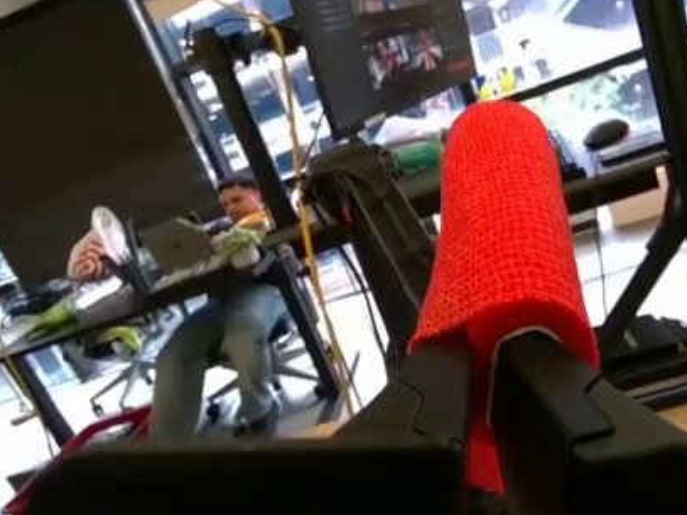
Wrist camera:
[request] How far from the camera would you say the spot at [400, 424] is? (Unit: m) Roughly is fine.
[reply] 0.06 metres
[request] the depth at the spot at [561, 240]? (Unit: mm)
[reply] 106 millimetres
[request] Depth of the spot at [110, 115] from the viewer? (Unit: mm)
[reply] 3348 millimetres
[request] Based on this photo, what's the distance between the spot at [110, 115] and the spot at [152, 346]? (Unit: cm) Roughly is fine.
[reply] 136 centimetres
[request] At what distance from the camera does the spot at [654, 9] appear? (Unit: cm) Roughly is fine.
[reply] 48 centimetres
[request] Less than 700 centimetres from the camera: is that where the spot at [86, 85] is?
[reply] yes
